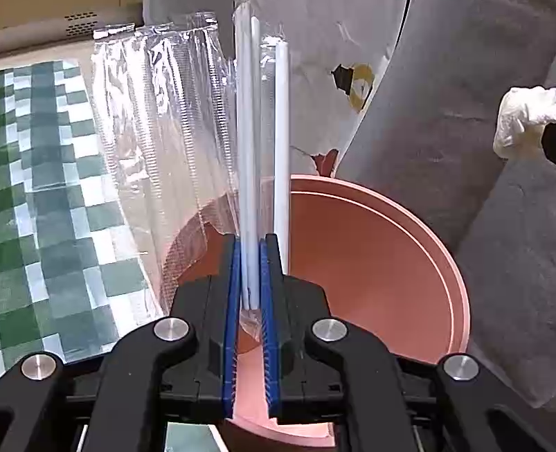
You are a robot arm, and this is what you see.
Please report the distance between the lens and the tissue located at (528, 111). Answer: It's about 14.9 cm away.
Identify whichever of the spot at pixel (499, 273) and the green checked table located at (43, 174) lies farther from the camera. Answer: the spot at pixel (499, 273)
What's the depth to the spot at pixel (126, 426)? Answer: The spot at pixel (126, 426) sits about 5.8 cm away.
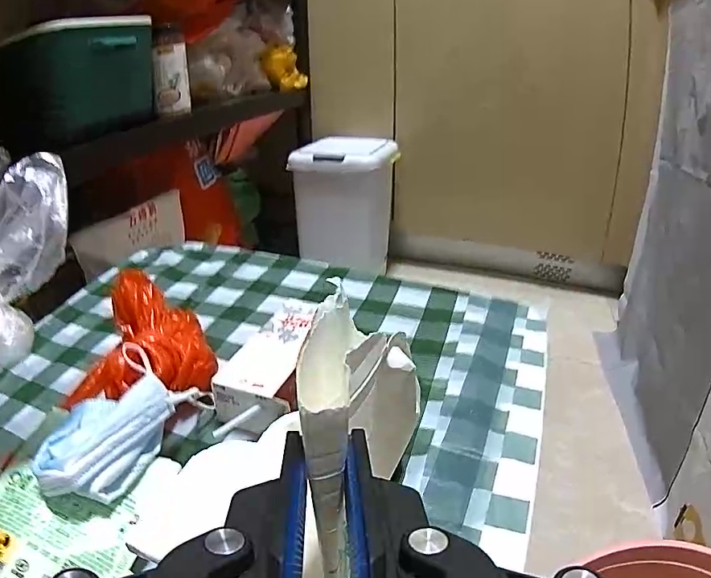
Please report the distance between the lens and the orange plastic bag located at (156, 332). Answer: It's about 32.6 cm away.
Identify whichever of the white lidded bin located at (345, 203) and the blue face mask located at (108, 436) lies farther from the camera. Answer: the white lidded bin
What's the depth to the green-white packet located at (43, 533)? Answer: The green-white packet located at (43, 533) sits about 19.4 cm away.
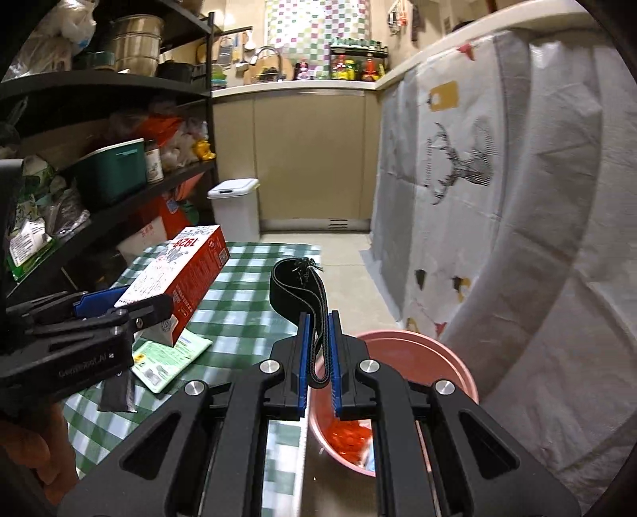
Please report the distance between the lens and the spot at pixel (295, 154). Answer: It's about 113.8 cm away.
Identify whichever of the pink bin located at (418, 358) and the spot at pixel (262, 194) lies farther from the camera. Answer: the spot at pixel (262, 194)
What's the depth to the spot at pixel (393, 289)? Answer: The spot at pixel (393, 289) sits about 84.7 cm away.
